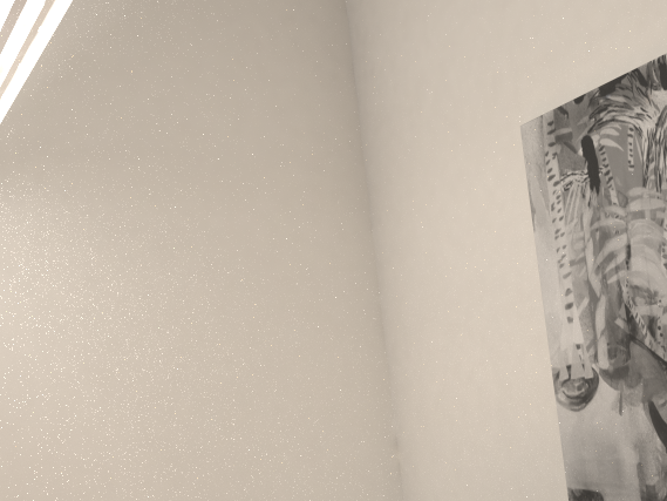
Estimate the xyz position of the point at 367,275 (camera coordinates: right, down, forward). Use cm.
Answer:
(14, 10, 413)

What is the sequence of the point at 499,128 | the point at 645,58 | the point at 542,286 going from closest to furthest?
the point at 645,58
the point at 542,286
the point at 499,128

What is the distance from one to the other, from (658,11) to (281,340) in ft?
6.05

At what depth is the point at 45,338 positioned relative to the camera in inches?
139

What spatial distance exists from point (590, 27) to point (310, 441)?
182 cm

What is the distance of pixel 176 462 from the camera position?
3.64 meters

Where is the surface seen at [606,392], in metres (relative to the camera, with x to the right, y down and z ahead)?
(0.78, 0.40, 2.89)

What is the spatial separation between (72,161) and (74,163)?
11mm

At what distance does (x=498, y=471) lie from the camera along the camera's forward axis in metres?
3.44

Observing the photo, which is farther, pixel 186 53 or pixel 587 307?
pixel 186 53

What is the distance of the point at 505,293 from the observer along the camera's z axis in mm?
3389

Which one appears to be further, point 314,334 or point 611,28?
point 314,334

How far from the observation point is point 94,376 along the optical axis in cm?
358

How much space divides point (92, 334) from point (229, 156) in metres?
0.85

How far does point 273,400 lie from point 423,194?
3.09 feet

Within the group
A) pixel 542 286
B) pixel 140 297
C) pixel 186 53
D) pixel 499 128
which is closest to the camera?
pixel 542 286

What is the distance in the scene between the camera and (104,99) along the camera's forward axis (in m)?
3.80

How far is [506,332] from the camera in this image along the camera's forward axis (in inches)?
133

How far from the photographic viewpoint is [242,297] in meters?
3.88

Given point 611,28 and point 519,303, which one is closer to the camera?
point 611,28

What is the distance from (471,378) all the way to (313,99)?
52.2 inches

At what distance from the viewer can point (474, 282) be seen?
355 centimetres

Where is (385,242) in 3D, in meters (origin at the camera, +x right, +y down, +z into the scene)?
(0.20, -0.03, 4.09)
